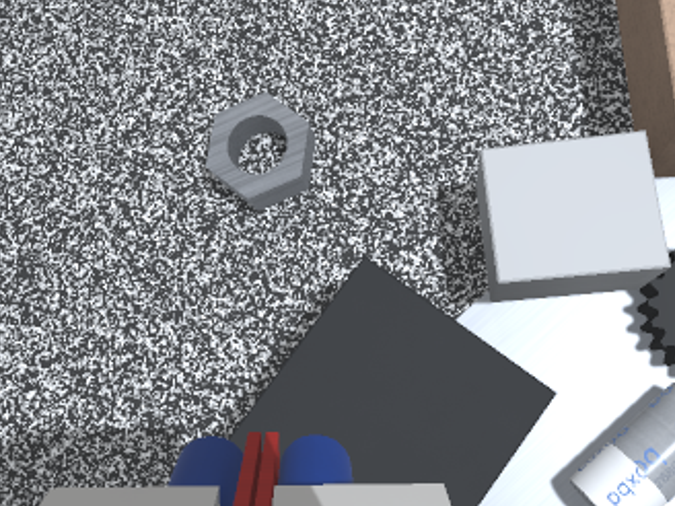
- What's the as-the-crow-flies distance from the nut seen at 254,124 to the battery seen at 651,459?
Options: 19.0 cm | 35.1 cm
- 19.0 cm
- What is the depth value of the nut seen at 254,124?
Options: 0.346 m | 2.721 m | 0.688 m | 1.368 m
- 0.346 m
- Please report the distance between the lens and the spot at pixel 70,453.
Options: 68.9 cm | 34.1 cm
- 34.1 cm
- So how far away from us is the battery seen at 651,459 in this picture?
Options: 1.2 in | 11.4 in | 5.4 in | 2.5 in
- 11.4 in
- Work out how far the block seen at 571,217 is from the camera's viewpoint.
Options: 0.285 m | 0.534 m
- 0.285 m
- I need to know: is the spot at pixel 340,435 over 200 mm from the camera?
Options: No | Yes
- Yes
